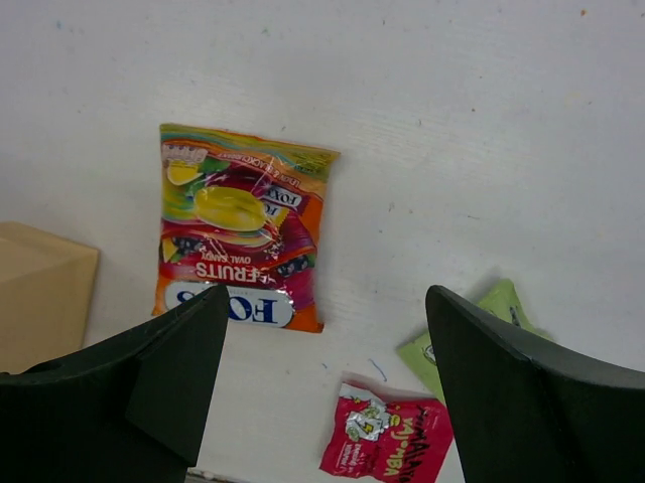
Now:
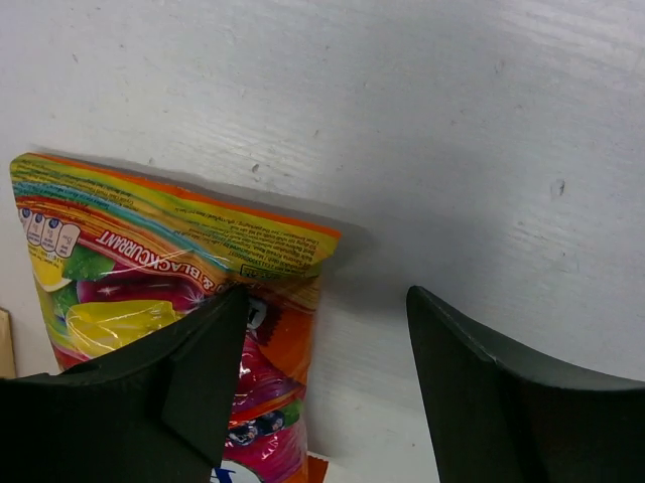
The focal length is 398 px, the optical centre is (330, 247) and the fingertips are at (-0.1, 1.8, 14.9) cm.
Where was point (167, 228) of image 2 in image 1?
[255, 149]
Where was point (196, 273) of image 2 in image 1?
[270, 169]
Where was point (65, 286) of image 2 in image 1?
[198, 177]
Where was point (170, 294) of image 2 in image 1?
[252, 186]
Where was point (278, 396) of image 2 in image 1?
[306, 246]
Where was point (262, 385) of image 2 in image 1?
[297, 238]
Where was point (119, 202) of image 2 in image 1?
[225, 142]
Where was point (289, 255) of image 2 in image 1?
[314, 160]
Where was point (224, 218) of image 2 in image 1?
[282, 147]
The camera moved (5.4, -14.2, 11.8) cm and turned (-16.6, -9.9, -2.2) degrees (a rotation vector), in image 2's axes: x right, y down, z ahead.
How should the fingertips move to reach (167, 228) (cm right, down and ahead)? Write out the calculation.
In image 1: (255, 149)
Lens distortion: small
Without the rotation = (255, 149) rotated by (16.6, 9.9, 2.2) degrees = (327, 14)
Parallax in y = 14 - 228 = -214 px
Pixels from centre = 14 - 247 = -233 px
Depth = (focal length · move down - pixels from centre · move ahead) / parallax = (398 · (-14.2) - (-233) · 11.8) / (-214) = (-5651.6 - (-2749.4)) / (-214) = -2902.2 / (-214) = 13.6 cm
Right of the camera = (x - centre x) · depth / focal length = (167 - 330) · 13.6 / 398 = -5.6 cm
Down from the camera = (y - centre y) · depth / focal length = (228 - 247) · 13.6 / 398 = -0.6 cm
From the fingertips = (right, down, depth) - fingertips = (-5.6, -0.6, 13.6) - (-0.1, 1.8, 14.9) = (-5.5, -2.4, -1.3) cm
Between the fingers? no
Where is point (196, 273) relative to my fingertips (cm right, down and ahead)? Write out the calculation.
In image 1: (270, 169)
Lens distortion: small
Without the rotation = (270, 169) rotated by (16.6, 9.9, 2.2) degrees = (343, 38)
Parallax in y = 38 - 273 = -235 px
Pixels from centre = 38 - 247 = -209 px
Depth = (focal length · move down - pixels from centre · move ahead) / parallax = (398 · (-14.2) - (-209) · 11.8) / (-235) = (-5651.6 - (-2466.2)) / (-235) = -3185.4 / (-235) = 13.6 cm
Right of the camera = (x - centre x) · depth / focal length = (196 - 330) · 13.6 / 398 = -4.6 cm
Down from the camera = (y - centre y) · depth / focal length = (273 - 247) · 13.6 / 398 = 0.9 cm
From the fingertips = (right, down, depth) - fingertips = (-4.6, 0.9, 13.6) - (-0.1, 1.8, 14.9) = (-4.5, -0.9, -1.3) cm
Between the fingers? maybe
